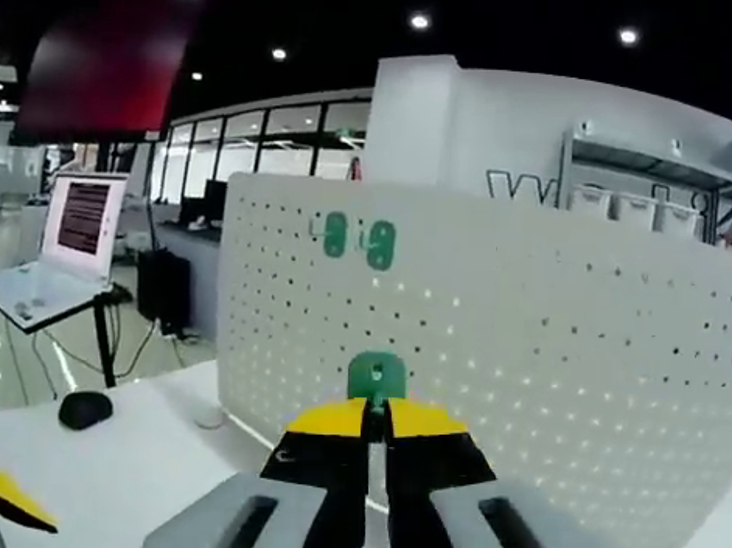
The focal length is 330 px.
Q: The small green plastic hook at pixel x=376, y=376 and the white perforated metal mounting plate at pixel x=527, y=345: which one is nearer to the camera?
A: the small green plastic hook
